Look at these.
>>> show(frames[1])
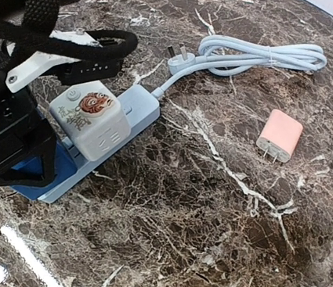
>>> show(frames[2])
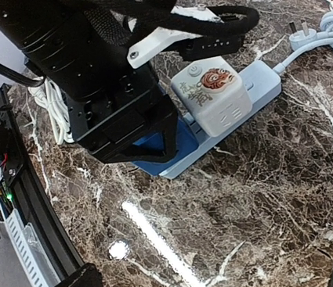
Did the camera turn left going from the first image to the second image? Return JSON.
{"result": "yes"}
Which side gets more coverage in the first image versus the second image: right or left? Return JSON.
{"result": "right"}
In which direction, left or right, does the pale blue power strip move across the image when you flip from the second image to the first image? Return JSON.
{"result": "left"}
